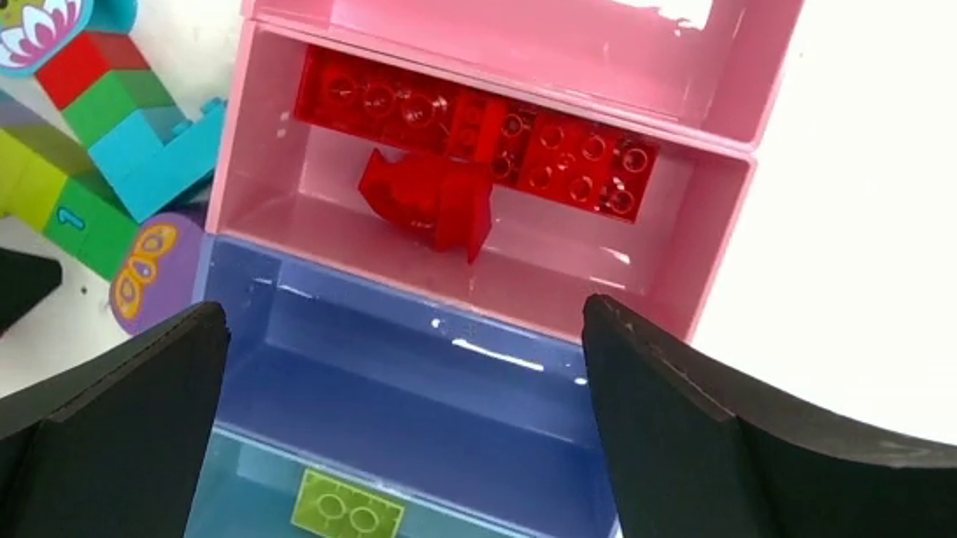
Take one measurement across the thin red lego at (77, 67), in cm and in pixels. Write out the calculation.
Real size: about 4.1 cm
Edges: (42, 84), (133, 41)
Apparent size = sqrt((133 - 42)^2 + (84 - 41)^2) = 101 px
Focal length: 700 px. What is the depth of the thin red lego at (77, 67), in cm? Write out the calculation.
Distance from the camera = focal length * real size / apparent size = 700 * 4.1 / 101 = 28.4 cm
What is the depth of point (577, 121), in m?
0.26
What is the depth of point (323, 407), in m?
0.29
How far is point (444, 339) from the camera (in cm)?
31.0
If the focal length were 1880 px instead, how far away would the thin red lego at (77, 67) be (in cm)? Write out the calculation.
Distance from the camera = focal length * real size / apparent size = 1880 * 4.1 / 101 = 76.3 cm
